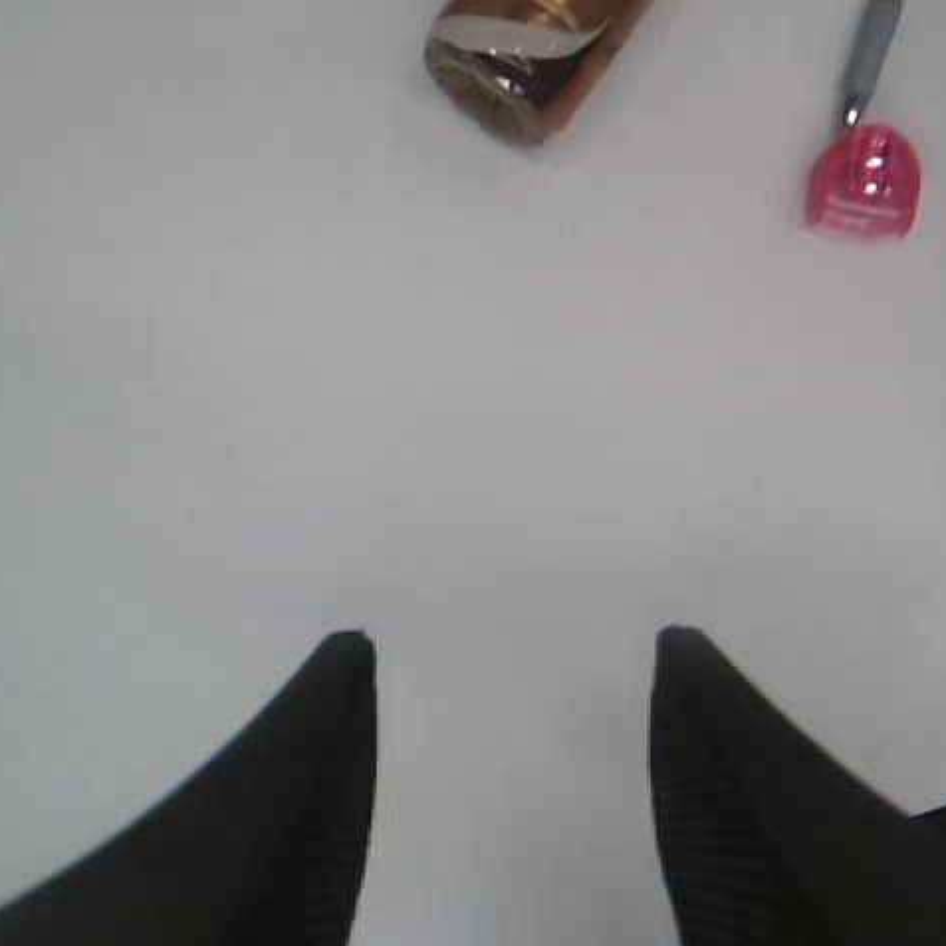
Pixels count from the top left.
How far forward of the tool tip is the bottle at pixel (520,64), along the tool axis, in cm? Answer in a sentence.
I'd say 24.2cm.

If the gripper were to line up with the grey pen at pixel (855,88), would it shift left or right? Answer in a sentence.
It's right for the grey pen at pixel (855,88).

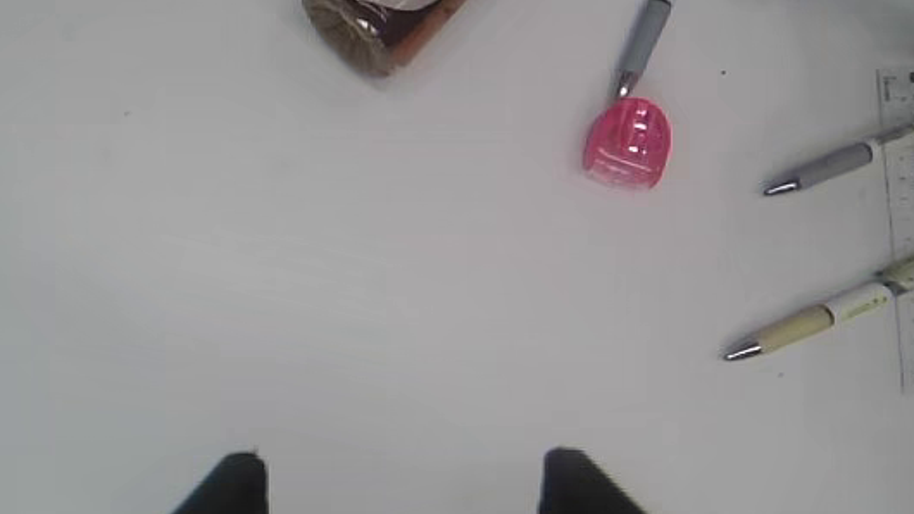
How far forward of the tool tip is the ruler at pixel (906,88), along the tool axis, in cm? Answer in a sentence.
I'd say 33.9cm.

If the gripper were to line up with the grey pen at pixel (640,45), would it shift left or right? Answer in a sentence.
It's right for the grey pen at pixel (640,45).

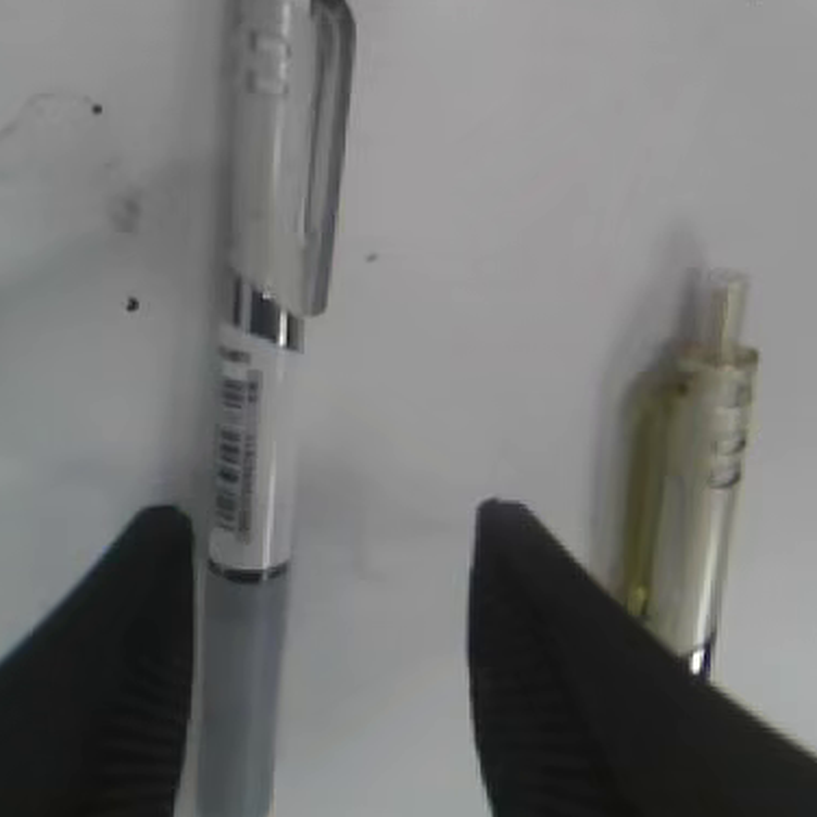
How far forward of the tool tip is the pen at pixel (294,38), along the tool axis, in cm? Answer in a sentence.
I'd say 3.7cm.

